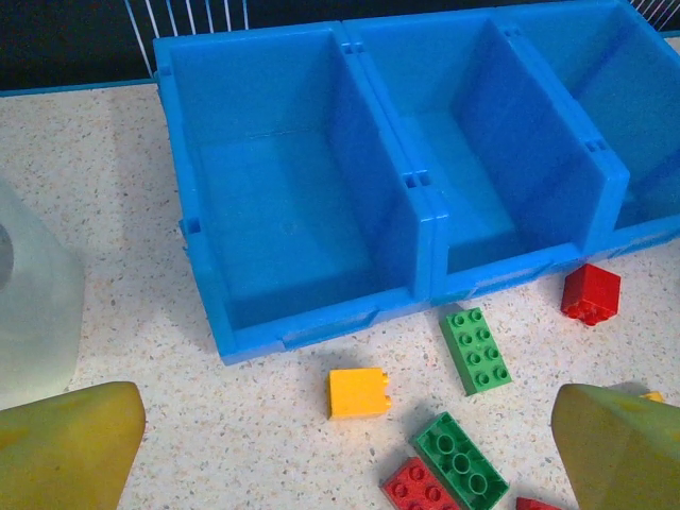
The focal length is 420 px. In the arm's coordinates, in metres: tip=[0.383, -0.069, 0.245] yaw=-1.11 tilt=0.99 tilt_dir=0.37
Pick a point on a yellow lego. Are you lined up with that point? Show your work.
Yellow lego: pixel (357, 395)
Spot straight below the gripper: (302, 458)
Gap right in the image ≈ 0.035 m
Gap up in the image ≈ 0.039 m
Image right, in the arm's axes = (cos(yaw), sin(yaw)) = (cos(-1.11), sin(-1.11)) = (0.445, -0.896)
Image up, in the arm's axes = (-sin(yaw), cos(yaw)) = (0.896, 0.445)
Move = gap right · image right + gap up · image up = 0.035 · (0.445, -0.896) + 0.039 · (0.896, 0.445) = (0.051, -0.014) m
Target = tip + move = (0.383, -0.069) + (0.051, -0.014) = (0.434, -0.083) m
Distance to move = √(0.051² + (-0.014)²) = 0.053 m
Lined up (within 0.02 m)? 0.053 ≥ 0.02, so no
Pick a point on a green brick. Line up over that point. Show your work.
Green brick: pixel (447, 451)
Spot straight below the gripper: (302, 458)
Gap right in the image ≈ 0.102 m
Gap up in the image ≈ 0.006 m
Image right, in the arm's axes = (cos(yaw), sin(yaw)) = (cos(-1.11), sin(-1.11)) = (0.445, -0.896)
Image up, in the arm's axes = (-sin(yaw), cos(yaw)) = (0.896, 0.445)
Move = gap right · image right + gap up · image up = 0.102 · (0.445, -0.896) + 0.006 · (0.896, 0.445) = (0.051, -0.089) m
Target = tip + move = (0.383, -0.069) + (0.051, -0.089) = (0.434, -0.158) m
Distance to move = √(0.051² + (-0.089)²) = 0.103 m
Lined up before the move (within 0.02 m)? 0.103 ≥ 0.02, so no
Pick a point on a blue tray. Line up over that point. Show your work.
Blue tray: pixel (378, 169)
Spot straight below the gripper: (302, 458)
Gap right in the image ≈ 0.042 m
Gap up in the image ≈ 0.191 m
Image right, in the arm's axes = (cos(yaw), sin(yaw)) = (cos(-1.11), sin(-1.11)) = (0.445, -0.896)
Image up, in the arm's axes = (-sin(yaw), cos(yaw)) = (0.896, 0.445)
Move = gap right · image right + gap up · image up = 0.042 · (0.445, -0.896) + 0.191 · (0.896, 0.445) = (0.190, 0.047) m
Target = tip + move = (0.383, -0.069) + (0.190, 0.047) = (0.573, -0.022) m
Distance to move = √(0.190² + 0.047²) = 0.196 m
Lined up before the move (within 0.02 m)? 0.196 ≥ 0.02, so no
